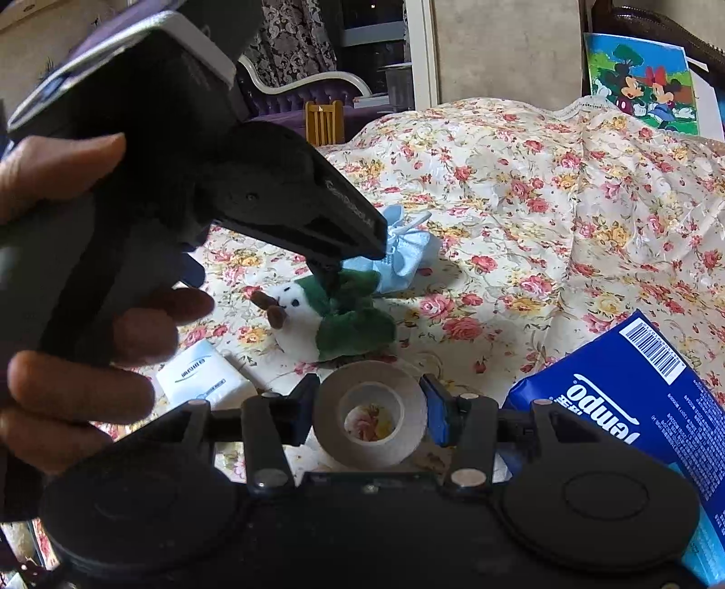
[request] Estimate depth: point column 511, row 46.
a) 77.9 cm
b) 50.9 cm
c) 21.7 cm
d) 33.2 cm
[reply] b)
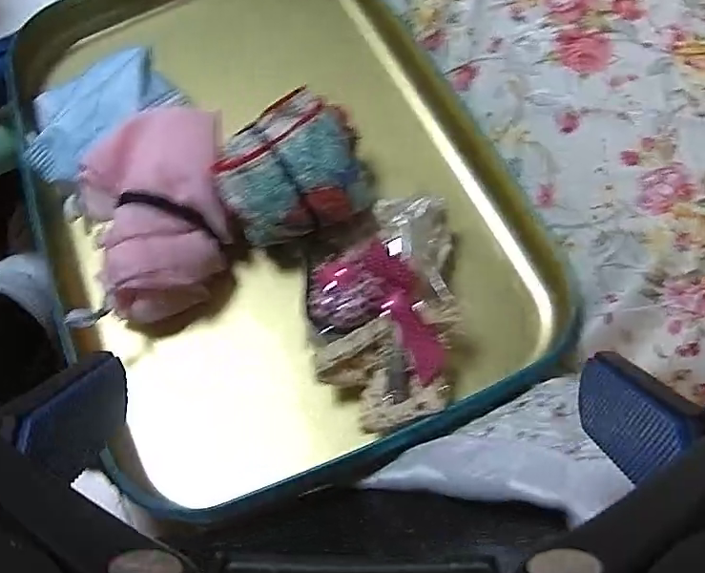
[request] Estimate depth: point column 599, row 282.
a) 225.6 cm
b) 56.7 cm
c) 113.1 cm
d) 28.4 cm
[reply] d)
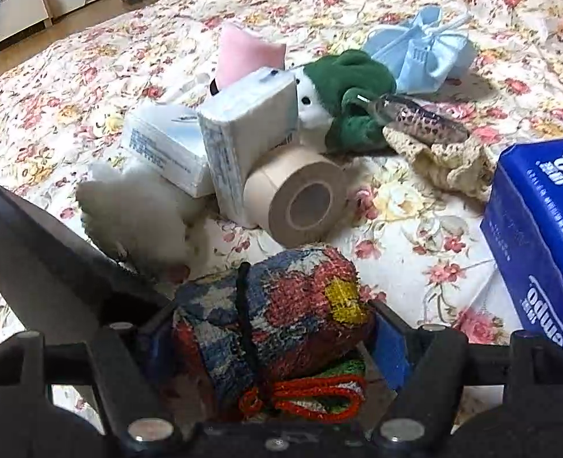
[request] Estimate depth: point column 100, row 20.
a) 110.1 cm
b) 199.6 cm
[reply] b)
